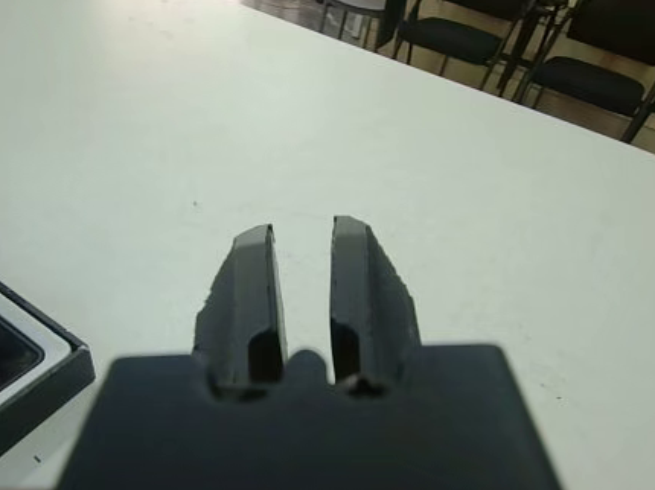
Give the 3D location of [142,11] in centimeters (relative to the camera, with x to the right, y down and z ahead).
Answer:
(-24.1, -30.4, 58.5)

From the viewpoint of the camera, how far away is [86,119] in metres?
0.340

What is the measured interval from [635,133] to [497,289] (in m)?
2.402

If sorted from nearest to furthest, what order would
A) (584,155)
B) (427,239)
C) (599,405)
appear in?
(599,405) < (427,239) < (584,155)

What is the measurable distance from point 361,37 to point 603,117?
142.4cm

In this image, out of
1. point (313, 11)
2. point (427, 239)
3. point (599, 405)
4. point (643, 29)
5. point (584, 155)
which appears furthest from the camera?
point (313, 11)

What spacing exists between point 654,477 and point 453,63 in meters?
2.651

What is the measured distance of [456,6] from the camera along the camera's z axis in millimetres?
2515

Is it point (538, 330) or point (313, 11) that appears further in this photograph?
point (313, 11)

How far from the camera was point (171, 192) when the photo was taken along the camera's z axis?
28.5 cm

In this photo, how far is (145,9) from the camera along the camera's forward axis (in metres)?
0.594

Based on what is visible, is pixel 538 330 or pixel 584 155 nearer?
pixel 538 330

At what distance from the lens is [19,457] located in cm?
14.9

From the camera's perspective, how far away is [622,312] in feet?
0.904

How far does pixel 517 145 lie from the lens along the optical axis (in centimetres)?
44.5

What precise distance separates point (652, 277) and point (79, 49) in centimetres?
53.5

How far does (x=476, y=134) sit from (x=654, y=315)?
0.234 metres

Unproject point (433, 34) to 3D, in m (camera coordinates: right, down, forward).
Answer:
(0.526, -1.050, 2.276)

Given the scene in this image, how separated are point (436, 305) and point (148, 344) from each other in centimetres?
14.9

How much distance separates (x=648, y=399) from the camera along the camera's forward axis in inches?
8.90

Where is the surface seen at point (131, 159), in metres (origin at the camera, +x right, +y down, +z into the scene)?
(-0.134, -0.059, 0.307)

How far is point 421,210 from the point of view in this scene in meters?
0.323
